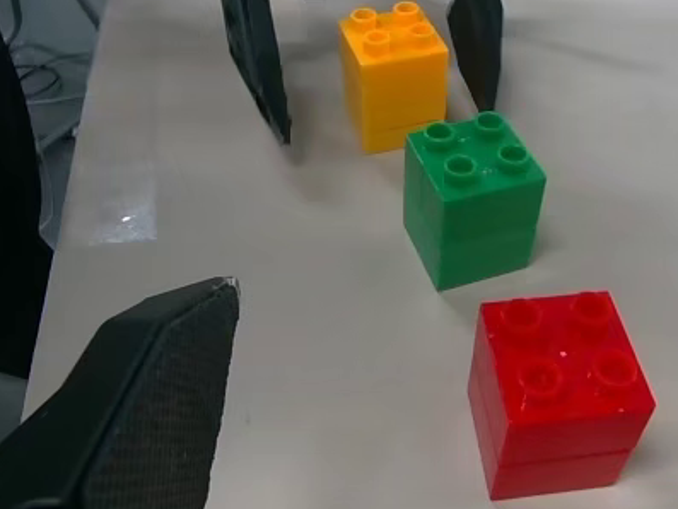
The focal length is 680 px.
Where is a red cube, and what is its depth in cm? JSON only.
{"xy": [562, 403], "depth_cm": 13.4}
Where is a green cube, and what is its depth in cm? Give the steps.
Position in the image: (475, 185)
Edges: (455, 123), (493, 276)
Apparent size = √((493 − 455)² + (276 − 123)²) = 158 px
Actual size ≈ 4.5 cm
Depth = focal length × actual size / apparent size = 680 × 4.5 / 158 = 19.4 cm
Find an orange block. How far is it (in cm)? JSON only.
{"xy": [395, 58], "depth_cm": 21.2}
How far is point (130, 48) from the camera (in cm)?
28.1
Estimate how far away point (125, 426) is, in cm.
6.2
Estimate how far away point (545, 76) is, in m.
0.270
